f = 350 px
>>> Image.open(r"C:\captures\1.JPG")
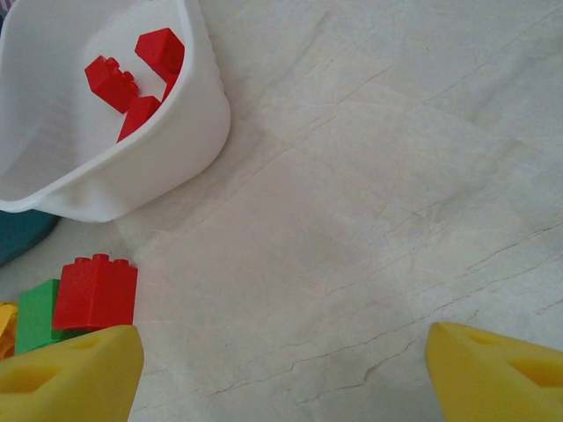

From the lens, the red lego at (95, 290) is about 20 cm away.
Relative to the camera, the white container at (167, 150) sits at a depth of 19 cm.
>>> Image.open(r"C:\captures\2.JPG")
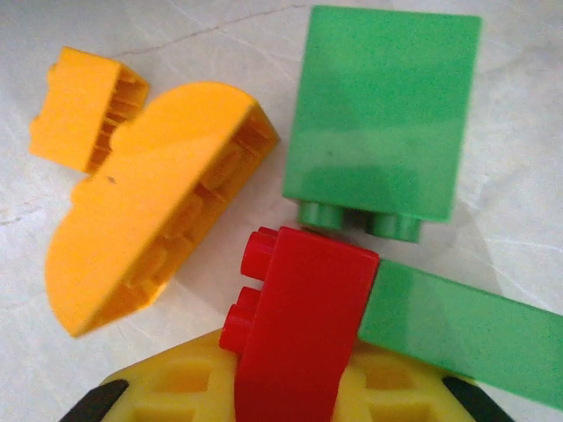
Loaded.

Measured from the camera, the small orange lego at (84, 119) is 9 cm away.
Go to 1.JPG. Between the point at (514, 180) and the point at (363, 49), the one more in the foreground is the point at (514, 180).
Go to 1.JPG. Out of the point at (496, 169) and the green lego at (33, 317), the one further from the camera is the green lego at (33, 317).
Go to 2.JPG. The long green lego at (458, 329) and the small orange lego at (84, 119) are 10 cm apart.
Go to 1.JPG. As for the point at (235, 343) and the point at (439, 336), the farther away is the point at (235, 343).
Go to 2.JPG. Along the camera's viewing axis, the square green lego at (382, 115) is 6 cm out.
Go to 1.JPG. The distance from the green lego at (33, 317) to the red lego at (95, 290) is 5 cm.
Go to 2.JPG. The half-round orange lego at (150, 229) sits 7 cm from the camera.
